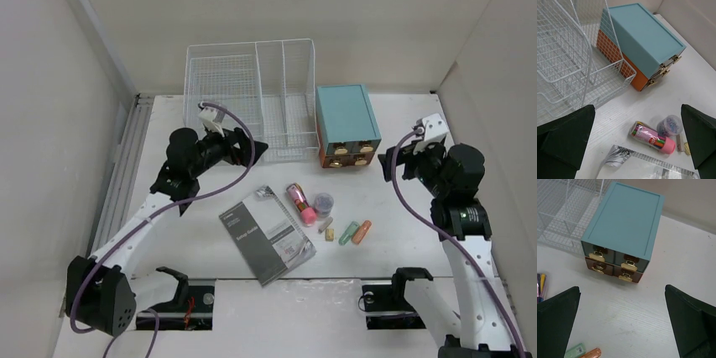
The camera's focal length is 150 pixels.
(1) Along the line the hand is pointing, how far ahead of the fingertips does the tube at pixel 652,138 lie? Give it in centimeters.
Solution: 6.5 cm.
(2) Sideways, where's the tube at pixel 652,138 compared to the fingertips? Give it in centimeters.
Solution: Right 3.3 cm.
